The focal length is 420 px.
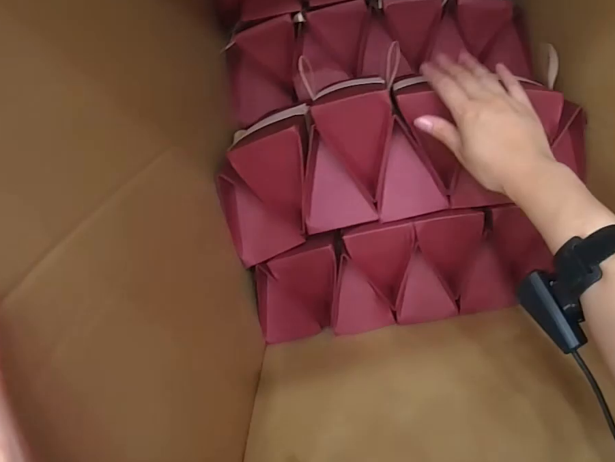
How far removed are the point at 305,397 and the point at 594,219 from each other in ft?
1.137

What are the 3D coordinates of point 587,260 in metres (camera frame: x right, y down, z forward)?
(0.177, 0.015, 0.224)

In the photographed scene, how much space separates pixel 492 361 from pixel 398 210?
0.645ft

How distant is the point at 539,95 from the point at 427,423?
362 mm

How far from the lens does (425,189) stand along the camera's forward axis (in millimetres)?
432

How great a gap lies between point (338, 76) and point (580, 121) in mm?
305

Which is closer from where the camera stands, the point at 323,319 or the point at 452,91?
the point at 452,91

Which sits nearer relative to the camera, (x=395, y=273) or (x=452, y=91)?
(x=452, y=91)

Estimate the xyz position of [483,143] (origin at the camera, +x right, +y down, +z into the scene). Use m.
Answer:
(0.141, -0.074, 0.317)

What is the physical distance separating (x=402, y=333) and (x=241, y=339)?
0.641ft

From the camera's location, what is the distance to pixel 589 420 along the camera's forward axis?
0.956 feet

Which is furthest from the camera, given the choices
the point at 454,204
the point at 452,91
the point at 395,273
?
the point at 395,273

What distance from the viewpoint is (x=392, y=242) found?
46.0cm

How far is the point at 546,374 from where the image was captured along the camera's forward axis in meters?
0.364

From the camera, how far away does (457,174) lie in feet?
1.392

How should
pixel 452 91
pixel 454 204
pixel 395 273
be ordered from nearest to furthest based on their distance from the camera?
pixel 452 91
pixel 454 204
pixel 395 273

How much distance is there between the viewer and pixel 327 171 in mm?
446

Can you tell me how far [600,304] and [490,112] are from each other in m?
0.187

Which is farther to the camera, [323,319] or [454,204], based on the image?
[323,319]

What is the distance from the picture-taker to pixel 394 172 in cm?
43.6

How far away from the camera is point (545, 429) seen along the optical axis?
307 millimetres

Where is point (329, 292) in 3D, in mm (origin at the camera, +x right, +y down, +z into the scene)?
(25, 73, 496)

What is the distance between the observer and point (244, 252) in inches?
18.69
